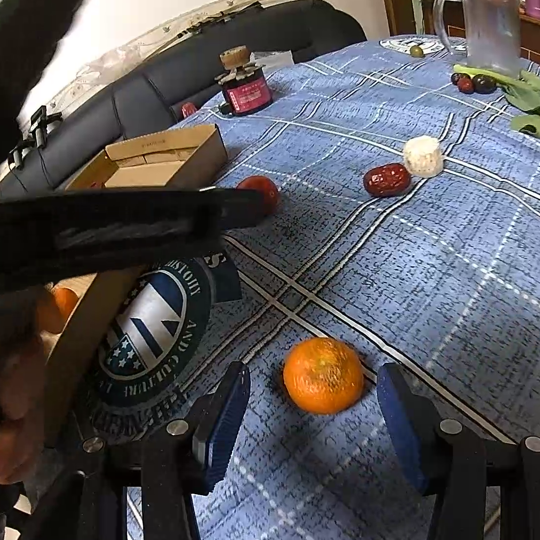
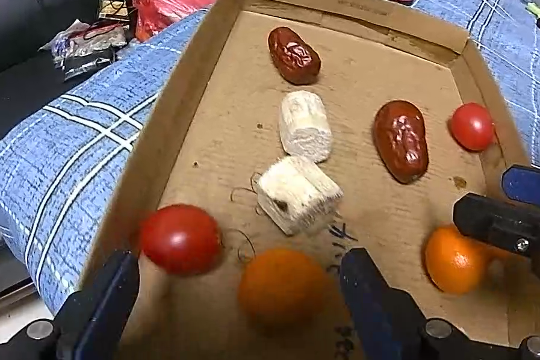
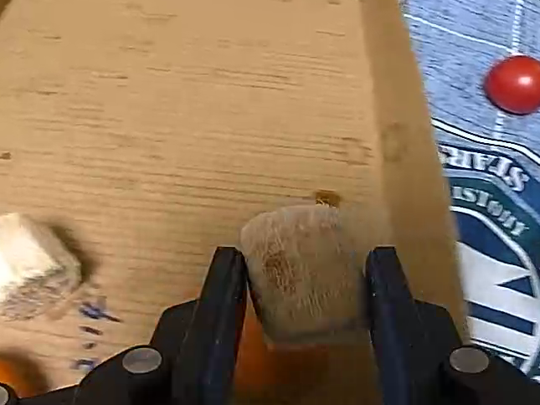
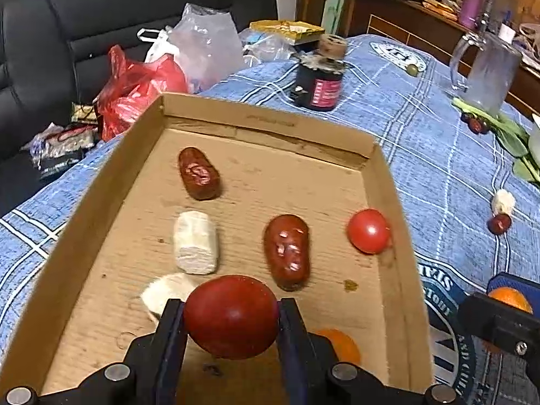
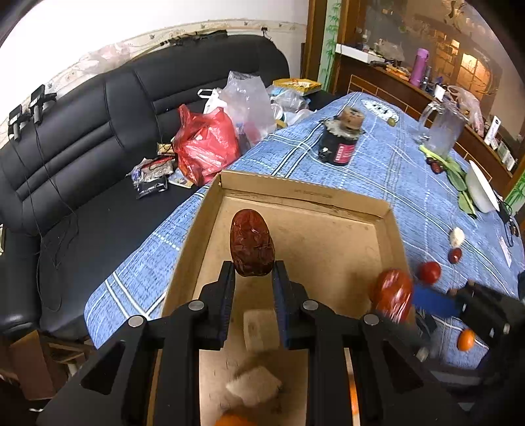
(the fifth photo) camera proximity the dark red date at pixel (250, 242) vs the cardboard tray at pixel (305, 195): The dark red date.
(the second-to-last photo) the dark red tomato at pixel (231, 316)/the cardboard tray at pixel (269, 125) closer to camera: The dark red tomato.
